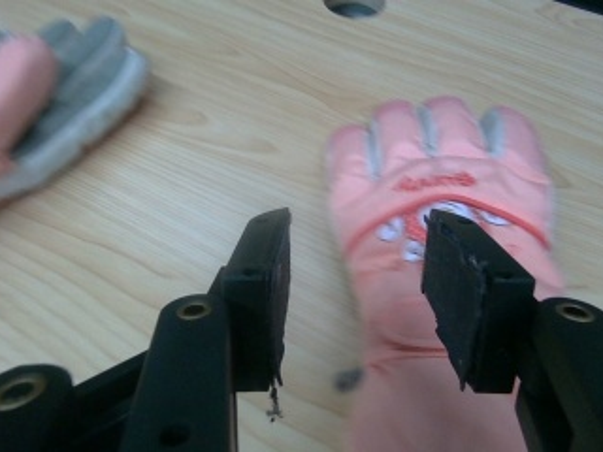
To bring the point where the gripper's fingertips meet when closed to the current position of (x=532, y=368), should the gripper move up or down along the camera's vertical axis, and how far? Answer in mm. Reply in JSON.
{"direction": "down", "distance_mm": 18}

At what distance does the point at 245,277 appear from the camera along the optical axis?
0.240ft

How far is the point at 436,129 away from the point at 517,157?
0.040 m

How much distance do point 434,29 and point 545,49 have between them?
83mm

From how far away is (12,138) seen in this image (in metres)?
0.206

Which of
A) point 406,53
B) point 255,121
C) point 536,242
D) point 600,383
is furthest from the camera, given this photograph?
point 406,53

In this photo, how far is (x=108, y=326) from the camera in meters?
0.191

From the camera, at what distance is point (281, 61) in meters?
0.285

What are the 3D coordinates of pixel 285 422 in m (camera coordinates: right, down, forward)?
(-0.007, 0.082, 0.170)

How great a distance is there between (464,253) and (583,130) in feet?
0.782

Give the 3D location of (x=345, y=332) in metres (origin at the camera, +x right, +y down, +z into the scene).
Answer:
(0.021, 0.049, 0.190)

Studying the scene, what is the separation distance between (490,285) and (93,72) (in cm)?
24.7

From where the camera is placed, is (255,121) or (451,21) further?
(451,21)

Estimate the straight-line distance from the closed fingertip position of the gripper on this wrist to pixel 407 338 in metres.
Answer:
0.049

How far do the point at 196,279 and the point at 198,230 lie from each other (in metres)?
0.028

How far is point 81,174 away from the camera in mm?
235

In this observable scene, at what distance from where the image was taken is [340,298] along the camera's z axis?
198 mm

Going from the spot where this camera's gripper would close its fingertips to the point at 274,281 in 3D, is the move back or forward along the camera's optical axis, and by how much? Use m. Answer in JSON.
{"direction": "back", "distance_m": 0.034}

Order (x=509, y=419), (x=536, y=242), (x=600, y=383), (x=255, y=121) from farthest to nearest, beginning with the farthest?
(x=255, y=121) > (x=536, y=242) > (x=509, y=419) > (x=600, y=383)

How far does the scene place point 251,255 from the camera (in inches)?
3.19

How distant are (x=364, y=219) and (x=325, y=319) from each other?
0.051m

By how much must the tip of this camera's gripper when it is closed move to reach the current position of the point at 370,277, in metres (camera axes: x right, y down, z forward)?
(0.016, 0.016, 0.061)

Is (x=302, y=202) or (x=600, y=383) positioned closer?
(x=600, y=383)

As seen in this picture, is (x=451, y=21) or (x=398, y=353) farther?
(x=451, y=21)

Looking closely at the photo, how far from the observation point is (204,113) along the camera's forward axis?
25.9 cm

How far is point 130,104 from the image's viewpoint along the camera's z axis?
24.3 cm

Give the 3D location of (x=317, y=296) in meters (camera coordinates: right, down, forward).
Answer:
(0.008, 0.034, 0.198)
